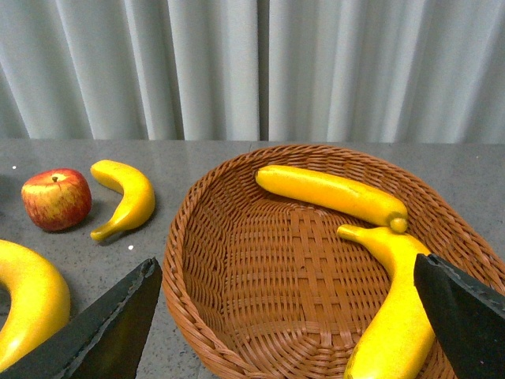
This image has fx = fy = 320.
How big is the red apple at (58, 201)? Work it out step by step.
Actual size ≈ 7.3 cm
Edge pixels: (48, 170), (66, 226)
Size in pixels = √((66 − 48)² + (226 − 170)²) = 59 px
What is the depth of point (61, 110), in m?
0.674
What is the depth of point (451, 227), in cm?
27.7
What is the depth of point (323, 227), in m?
0.365
